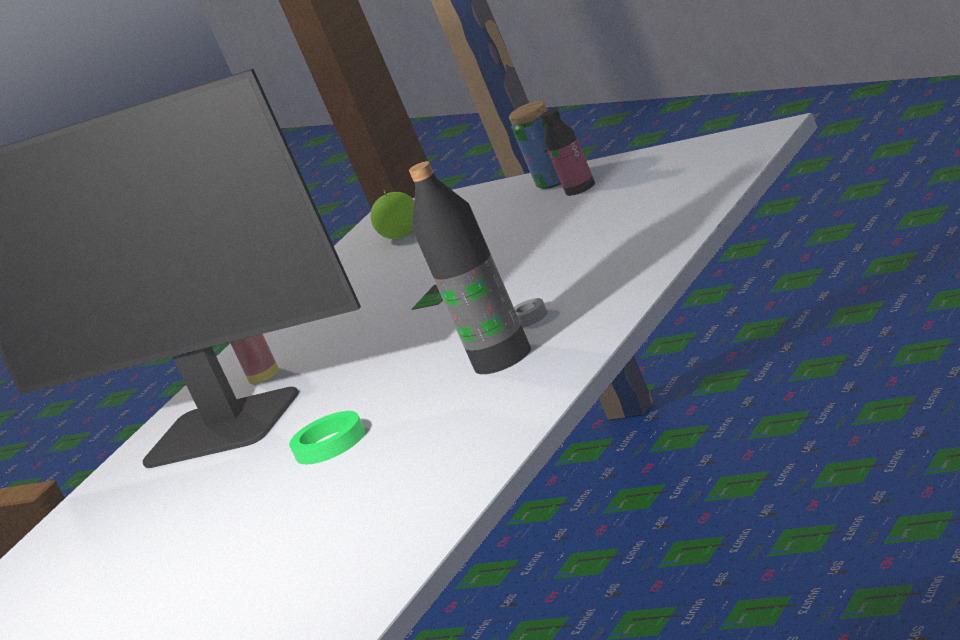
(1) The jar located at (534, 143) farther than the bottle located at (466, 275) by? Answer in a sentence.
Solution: It's 0.70 meters deeper.
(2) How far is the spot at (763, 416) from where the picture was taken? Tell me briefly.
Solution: Maybe 5.31 meters.
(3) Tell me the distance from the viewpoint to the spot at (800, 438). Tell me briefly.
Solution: 5.15 meters, roughly.
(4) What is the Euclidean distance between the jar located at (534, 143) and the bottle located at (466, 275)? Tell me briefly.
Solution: ~0.74 meters
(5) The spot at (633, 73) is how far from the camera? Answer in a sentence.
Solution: The depth is 7.74 meters.
